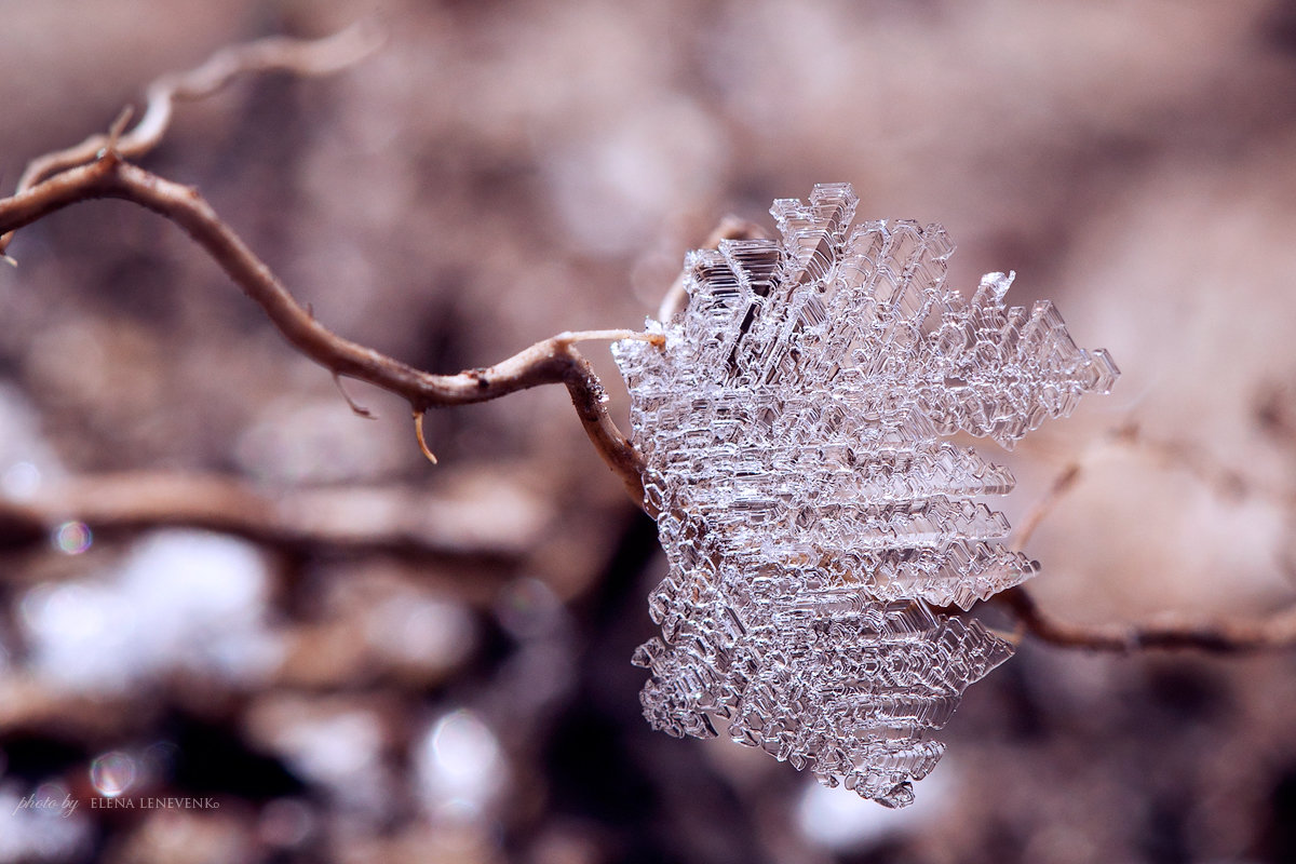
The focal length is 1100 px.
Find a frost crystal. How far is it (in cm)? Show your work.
Pixel: (834, 485)
Edges: (797, 765), (849, 189)
Apparent size = sqrt((849 - 797)^2 + (765 - 189)^2) = 578 px
Actual size: about 2.0 cm
Distance = focal length * actual size / apparent size = 1100 * 2.0 / 578 = 3.8 cm
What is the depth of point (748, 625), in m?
0.038
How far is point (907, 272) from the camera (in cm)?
3.7
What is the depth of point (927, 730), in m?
0.041
